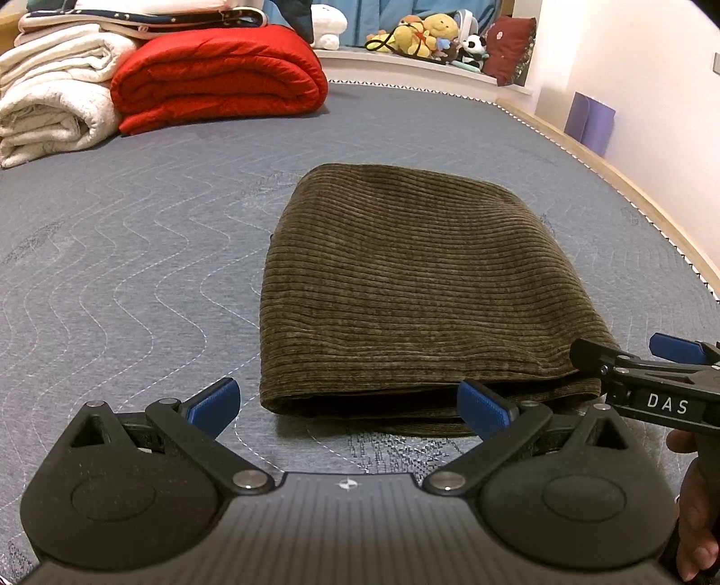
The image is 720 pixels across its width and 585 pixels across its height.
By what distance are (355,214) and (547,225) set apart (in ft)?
1.350

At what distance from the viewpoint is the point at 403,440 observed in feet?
0.680

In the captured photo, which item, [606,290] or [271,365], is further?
[606,290]

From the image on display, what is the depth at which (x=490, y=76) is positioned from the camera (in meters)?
1.243

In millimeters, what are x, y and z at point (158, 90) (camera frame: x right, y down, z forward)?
(-521, -580, 645)

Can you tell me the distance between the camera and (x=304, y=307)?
188 mm

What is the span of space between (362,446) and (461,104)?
1.396 m

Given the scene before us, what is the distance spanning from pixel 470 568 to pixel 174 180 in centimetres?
58.3

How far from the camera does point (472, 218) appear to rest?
0.283m

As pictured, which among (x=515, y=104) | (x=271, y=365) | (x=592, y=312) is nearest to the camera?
(x=271, y=365)

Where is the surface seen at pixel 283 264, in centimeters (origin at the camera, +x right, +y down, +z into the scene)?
(-4.2, -2.5, 20.1)

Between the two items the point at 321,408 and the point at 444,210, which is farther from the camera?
the point at 444,210

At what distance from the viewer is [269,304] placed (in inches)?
7.36

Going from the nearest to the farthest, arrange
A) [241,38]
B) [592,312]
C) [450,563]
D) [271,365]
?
1. [450,563]
2. [271,365]
3. [592,312]
4. [241,38]

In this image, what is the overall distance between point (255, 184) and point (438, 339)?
1.272ft

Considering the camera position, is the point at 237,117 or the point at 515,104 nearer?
the point at 237,117

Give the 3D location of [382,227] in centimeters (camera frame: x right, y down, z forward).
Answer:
(2.3, -6.1, 25.4)

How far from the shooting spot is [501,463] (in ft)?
0.210

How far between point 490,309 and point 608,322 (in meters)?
0.246

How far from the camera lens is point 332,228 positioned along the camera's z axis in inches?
9.16

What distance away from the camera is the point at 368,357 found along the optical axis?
0.176 metres

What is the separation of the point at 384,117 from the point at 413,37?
85.9 cm

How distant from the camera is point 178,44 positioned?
0.565 meters
